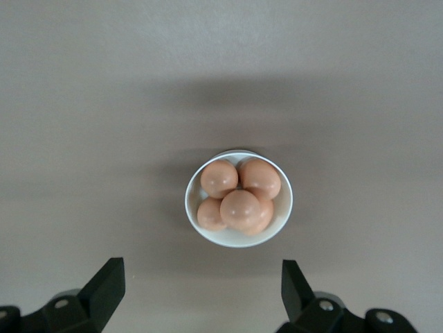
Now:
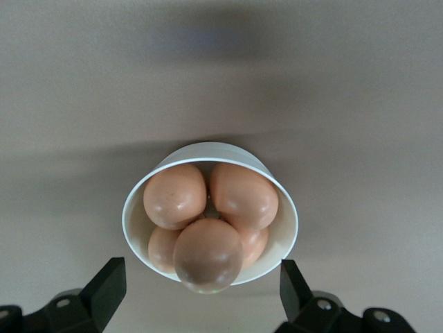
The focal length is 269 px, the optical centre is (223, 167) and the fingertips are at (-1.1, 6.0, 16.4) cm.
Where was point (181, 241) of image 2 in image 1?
[224, 201]
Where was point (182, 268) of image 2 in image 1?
[227, 214]
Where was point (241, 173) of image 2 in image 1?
[260, 164]
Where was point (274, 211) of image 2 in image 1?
[278, 188]
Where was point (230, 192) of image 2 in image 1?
[253, 175]
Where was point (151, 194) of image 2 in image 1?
[207, 175]
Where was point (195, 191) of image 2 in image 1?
[233, 174]
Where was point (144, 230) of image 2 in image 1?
[194, 205]
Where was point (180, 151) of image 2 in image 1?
[223, 153]
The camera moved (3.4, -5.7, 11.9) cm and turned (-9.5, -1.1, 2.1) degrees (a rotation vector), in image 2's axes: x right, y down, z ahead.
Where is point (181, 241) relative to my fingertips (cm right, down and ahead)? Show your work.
In image 1: (224, 201)
Lens distortion: small
Corrected for the turn = (224, 201) rotated by (9.5, 1.1, -2.1) degrees = (230, 156)
Parallax in y = 156 - 241 = -85 px
Pixels from centre = 156 - 167 = -11 px
Depth = (focal length * move down - pixels from centre * move ahead) / parallax = (269 * (-5.7) - (-11) * 11.9) / (-85) = (-1533.3 - (-130.9)) / (-85) = -1402.4 / (-85) = 16.5 cm
Right of the camera = (x - centre x) * depth / focal length = (181 - 223) * 16.5 / 269 = -2.6 cm
Down from the camera = (y - centre y) * depth / focal length = (241 - 167) * 16.5 / 269 = 4.5 cm
From the fingertips = (right, down, depth) - fingertips = (-2.6, 4.5, 16.5) - (-1.1, 6.0, 16.4) = (-1.5, -1.5, 0.1) cm
Is that point where the fingertips would close? maybe
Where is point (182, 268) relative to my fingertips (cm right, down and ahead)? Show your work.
In image 1: (227, 214)
Lens distortion: small
Corrected for the turn = (227, 214) rotated by (9.5, 1.1, -2.1) degrees = (233, 169)
Parallax in y = 169 - 268 = -99 px
Pixels from centre = 169 - 167 = 2 px
Depth = (focal length * move down - pixels from centre * move ahead) / parallax = (269 * (-5.7) - 2 * 11.9) / (-99) = (-1533.3 - 23.8) / (-99) = -1557.1 / (-99) = 15.7 cm
Right of the camera = (x - centre x) * depth / focal length = (182 - 223) * 15.7 / 269 = -2.4 cm
Down from the camera = (y - centre y) * depth / focal length = (268 - 167) * 15.7 / 269 = 5.9 cm
From the fingertips = (right, down, depth) - fingertips = (-2.4, 5.9, 15.7) - (-1.1, 6.0, 16.4) = (-1.3, -0.1, -0.7) cm
Is that point where the fingertips would close? yes
